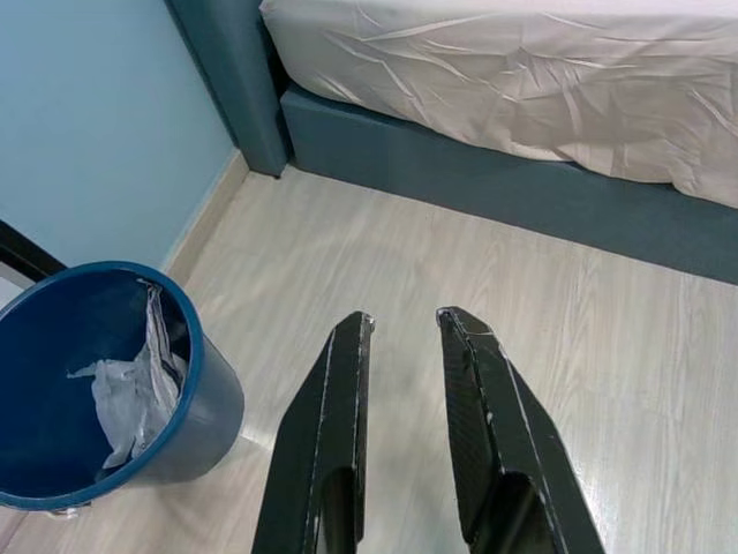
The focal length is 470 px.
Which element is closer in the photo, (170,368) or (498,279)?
(170,368)

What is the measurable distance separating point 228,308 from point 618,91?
742 mm

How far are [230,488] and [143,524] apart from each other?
14.8cm

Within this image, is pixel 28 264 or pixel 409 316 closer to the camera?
pixel 28 264

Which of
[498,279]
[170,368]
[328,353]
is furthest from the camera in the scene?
[498,279]

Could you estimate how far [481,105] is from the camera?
2.280ft

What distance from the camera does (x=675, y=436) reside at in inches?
29.22

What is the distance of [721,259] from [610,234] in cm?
18.1

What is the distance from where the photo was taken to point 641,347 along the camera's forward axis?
813mm

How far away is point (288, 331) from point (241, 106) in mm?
426

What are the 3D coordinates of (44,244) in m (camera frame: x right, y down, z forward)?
(-0.449, -0.042, 0.638)

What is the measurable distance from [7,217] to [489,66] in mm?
656

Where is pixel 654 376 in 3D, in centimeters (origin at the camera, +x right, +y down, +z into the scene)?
(47.5, 17.1, 78.8)

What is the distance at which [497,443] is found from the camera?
6.7 centimetres

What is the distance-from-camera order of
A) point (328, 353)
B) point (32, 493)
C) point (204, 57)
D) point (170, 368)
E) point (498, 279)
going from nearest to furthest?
point (328, 353)
point (32, 493)
point (170, 368)
point (204, 57)
point (498, 279)

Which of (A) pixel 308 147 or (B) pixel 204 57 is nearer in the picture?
(B) pixel 204 57

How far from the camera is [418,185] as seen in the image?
0.941 meters

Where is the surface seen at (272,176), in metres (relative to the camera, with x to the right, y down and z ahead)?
(-0.224, -0.221, 1.048)

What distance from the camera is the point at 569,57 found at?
59.8 centimetres

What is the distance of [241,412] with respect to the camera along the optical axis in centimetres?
81.3

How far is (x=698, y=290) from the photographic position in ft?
2.810

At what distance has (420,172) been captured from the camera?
90.3cm

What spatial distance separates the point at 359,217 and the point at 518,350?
41.3cm
